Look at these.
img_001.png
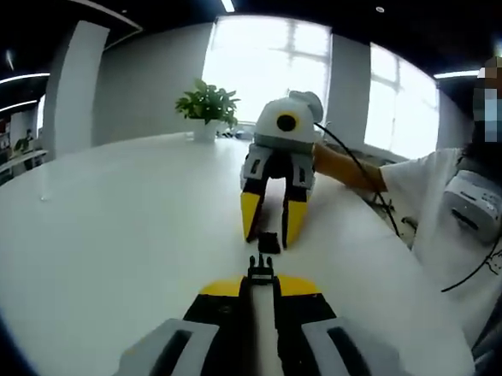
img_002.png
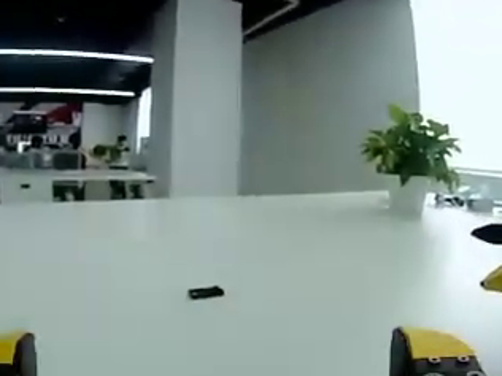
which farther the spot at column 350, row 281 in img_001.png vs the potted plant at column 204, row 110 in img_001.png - the potted plant at column 204, row 110 in img_001.png
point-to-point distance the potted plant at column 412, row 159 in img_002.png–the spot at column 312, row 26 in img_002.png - 2.67 metres
